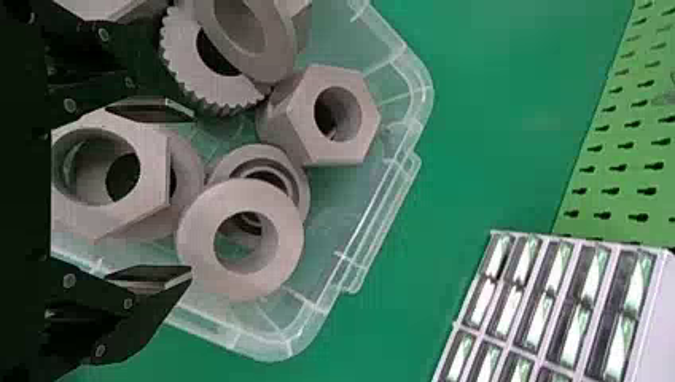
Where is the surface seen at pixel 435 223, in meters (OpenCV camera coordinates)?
(0.142, 0.044, 0.509)

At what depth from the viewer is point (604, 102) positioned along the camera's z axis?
71.1cm

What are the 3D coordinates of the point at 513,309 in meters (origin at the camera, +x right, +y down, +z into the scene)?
(0.236, 0.157, 0.462)

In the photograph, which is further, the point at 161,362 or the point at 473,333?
the point at 473,333

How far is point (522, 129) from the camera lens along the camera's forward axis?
0.605m

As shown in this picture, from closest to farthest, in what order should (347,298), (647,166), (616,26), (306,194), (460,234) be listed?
(306,194) < (347,298) < (460,234) < (647,166) < (616,26)

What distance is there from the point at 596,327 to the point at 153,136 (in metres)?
0.479

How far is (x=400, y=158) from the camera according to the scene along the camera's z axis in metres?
0.301

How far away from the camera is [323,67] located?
304 millimetres

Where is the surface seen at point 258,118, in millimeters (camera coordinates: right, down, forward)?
(-83, -78, 355)

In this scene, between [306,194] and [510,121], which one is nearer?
[306,194]

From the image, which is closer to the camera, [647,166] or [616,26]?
[647,166]

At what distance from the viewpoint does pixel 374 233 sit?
11.41 inches

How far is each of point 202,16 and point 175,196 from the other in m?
0.152

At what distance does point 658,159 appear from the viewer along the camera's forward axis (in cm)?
57.2

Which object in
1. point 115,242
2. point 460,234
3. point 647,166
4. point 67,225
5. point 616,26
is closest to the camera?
point 67,225

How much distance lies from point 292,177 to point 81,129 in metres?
0.173

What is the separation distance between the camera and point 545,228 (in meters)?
0.634

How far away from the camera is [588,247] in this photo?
43.4 cm

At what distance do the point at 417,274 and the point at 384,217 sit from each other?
23.3 cm

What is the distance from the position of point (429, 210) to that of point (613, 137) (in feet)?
1.457

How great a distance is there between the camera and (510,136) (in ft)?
1.930

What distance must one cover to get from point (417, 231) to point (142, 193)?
14.31 inches
